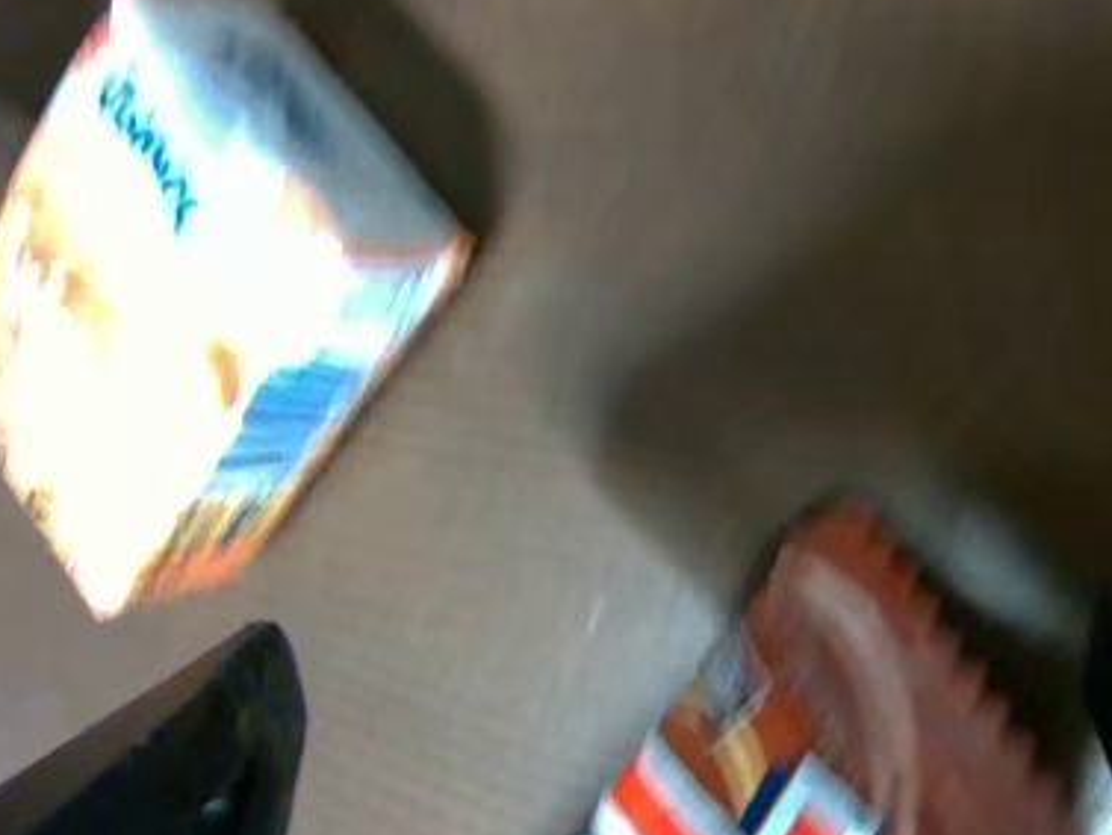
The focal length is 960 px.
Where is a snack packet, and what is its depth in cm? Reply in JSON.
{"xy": [225, 264], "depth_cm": 10.7}
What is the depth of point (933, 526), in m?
0.097
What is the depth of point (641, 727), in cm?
11.7
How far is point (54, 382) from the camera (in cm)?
12.0
